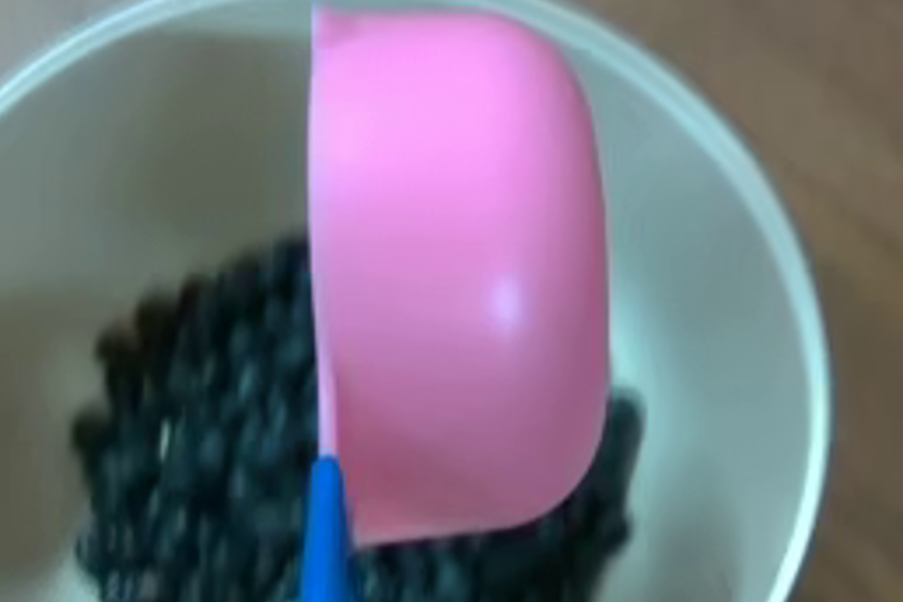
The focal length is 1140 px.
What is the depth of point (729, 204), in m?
0.199
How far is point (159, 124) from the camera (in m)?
0.236
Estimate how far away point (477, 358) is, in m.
0.124
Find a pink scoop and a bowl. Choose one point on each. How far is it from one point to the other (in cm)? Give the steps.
Pink scoop: pixel (456, 225), depth ≈ 12.3 cm
Bowl: pixel (113, 176), depth ≈ 23.8 cm
Gap across the image ≈ 7.0 cm
Depth gap = 23.8 - 12.3 = 11.5 cm
Distance = √(gap across the image² + depth gap²) = √(7.0² + 11.5²) = 13.5 cm
